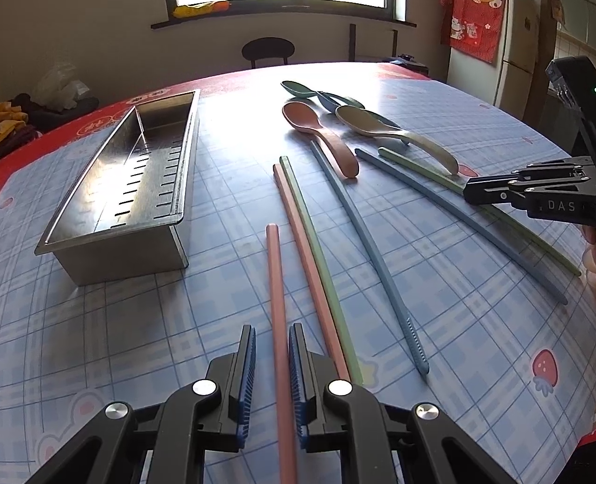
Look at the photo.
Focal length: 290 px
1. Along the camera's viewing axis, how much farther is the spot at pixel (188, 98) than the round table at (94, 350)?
roughly 0.207 meters
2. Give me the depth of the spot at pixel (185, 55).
roughly 1.036 meters
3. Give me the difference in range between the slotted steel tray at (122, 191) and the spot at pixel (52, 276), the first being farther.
roughly 0.073 meters
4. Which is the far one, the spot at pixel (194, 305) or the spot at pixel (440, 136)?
the spot at pixel (440, 136)
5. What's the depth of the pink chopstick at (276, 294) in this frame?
roughly 0.146 meters
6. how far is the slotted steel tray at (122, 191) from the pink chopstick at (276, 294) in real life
roughly 0.182 meters
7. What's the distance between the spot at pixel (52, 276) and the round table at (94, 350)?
roughly 0.084 meters
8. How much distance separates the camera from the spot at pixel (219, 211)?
roughly 0.200 meters
